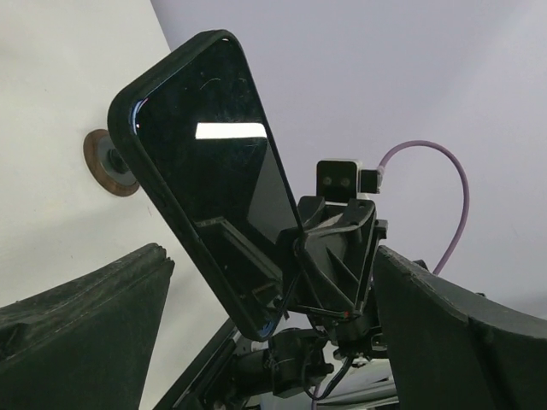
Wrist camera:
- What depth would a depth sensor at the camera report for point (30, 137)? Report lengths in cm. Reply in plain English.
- The estimated depth of point (30, 137) from the camera is 39.0 centimeters.
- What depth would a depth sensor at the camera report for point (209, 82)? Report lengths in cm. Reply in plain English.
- The estimated depth of point (209, 82) from the camera is 14.8 centimeters.
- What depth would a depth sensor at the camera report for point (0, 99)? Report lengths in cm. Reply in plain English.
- The estimated depth of point (0, 99) from the camera is 37.4 centimeters.
